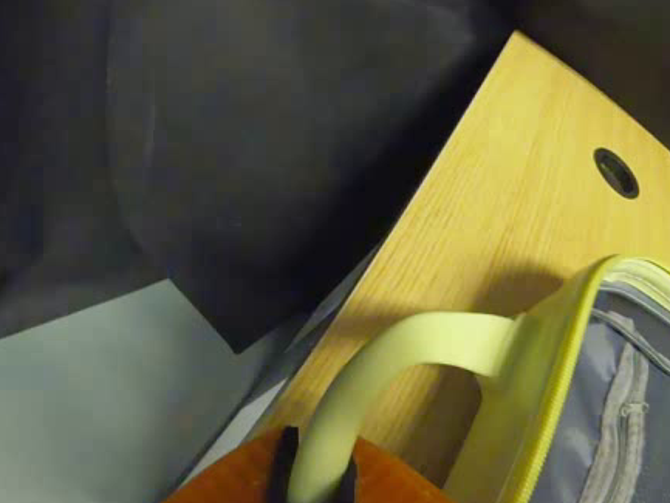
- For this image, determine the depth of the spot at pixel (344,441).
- Seen from the camera, the spot at pixel (344,441) lies at a depth of 12.6 cm.
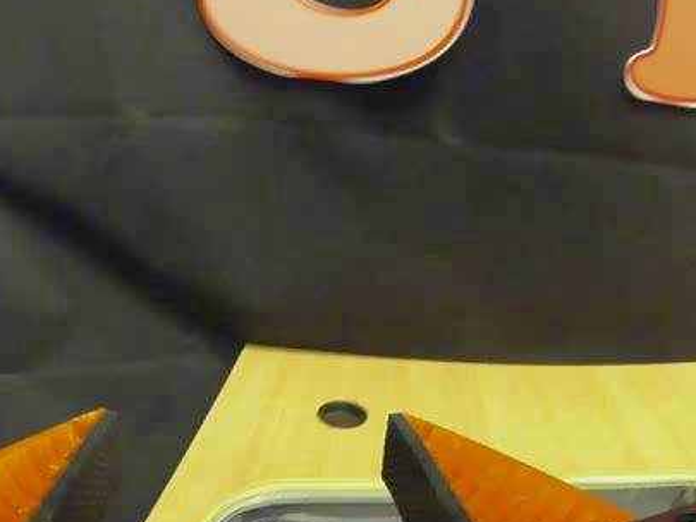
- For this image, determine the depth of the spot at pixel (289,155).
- Seen from the camera, the spot at pixel (289,155) lies at a depth of 56.3 cm.
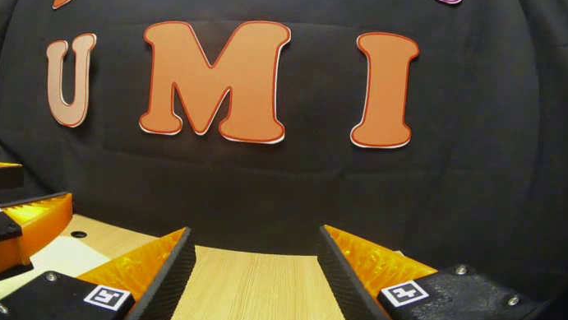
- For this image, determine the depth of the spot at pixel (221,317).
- Seen from the camera, the spot at pixel (221,317) lies at a depth of 42.2 cm.
